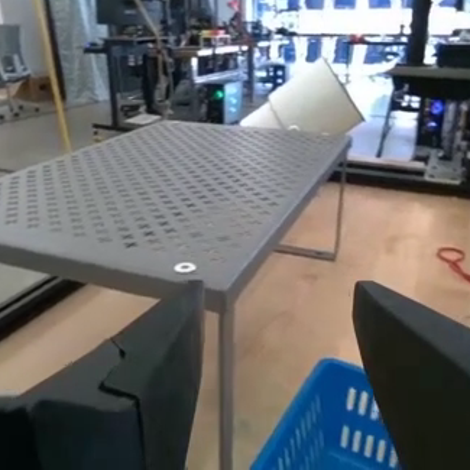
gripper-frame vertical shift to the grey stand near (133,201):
down by 3.7 centimetres
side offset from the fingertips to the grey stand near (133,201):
left by 7.6 centimetres
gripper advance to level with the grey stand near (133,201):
18.0 centimetres
